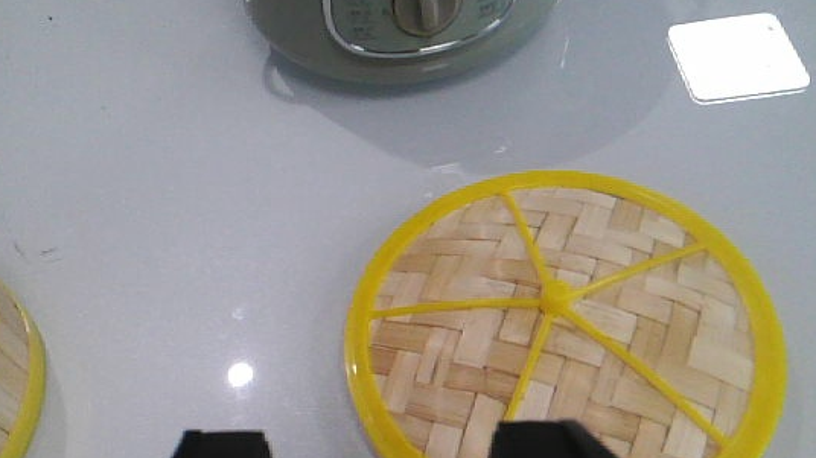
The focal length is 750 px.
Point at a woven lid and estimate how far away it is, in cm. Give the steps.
Pixel: (567, 332)
Endpoints: (346, 368), (781, 329)
Size in the image = sqrt((781 - 346)^2 + (368 - 329)^2) = 437 px
Physical size: about 21.9 cm
Depth = focal length * physical size / size in the image = 750 * 21.9 / 437 = 37.6 cm
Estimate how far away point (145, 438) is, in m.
0.409
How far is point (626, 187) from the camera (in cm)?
43.7
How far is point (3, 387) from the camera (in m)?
0.394
